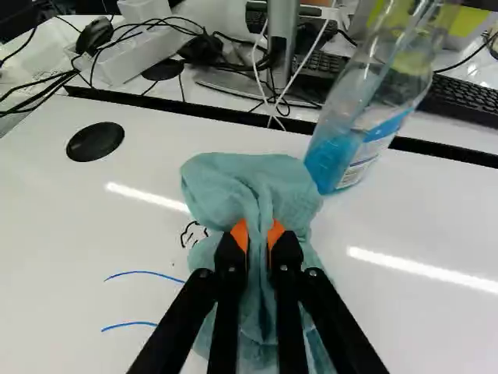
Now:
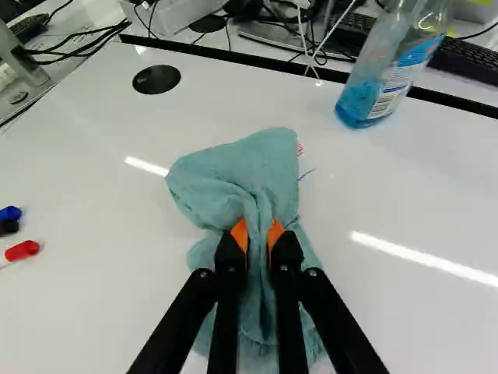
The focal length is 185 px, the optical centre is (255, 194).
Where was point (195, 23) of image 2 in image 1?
[148, 70]
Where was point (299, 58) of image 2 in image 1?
[261, 108]
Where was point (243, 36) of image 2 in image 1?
[200, 83]
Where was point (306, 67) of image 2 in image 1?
[269, 118]
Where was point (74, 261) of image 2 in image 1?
out of view
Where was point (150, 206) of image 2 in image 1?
[60, 333]
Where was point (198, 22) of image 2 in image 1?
[152, 68]
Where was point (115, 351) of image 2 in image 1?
out of view
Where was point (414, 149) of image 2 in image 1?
[396, 219]
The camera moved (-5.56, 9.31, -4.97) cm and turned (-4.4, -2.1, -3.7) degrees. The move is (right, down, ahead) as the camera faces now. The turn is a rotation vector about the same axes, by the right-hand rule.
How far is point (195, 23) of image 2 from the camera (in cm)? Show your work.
Same point in image 1: (148, 70)
Lens distortion: small
Without the rotation = (148, 70) rotated by (4.4, 2.1, 3.7) degrees = (160, 44)
Disparity in x = 160 - 195 = -35 px
Pixels from centre = 160 - 255 = -95 px
Depth = (focal length * move right - pixels from centre * move ahead) / disparity = (185 * (-5.56) - (-95) * (-4.97)) / (-35) = (-1028.6 - 472.15) / (-35) = -1500.75 / (-35) = 42.9 cm
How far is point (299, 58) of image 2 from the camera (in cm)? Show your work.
Same point in image 1: (261, 108)
Lens distortion: small
Without the rotation = (261, 108) rotated by (4.4, 2.1, 3.7) degrees = (274, 91)
Disparity in y = 91 - 58 = 33 px
Pixels from centre = 91 - 194 = -103 px
Depth = (focal length * move down - pixels from centre * move ahead) / disparity = (185 * 9.31 - (-103) * (-4.97)) / 33 = (1722.35 - 511.91) / 33 = 1210.44 / 33 = 36.7 cm
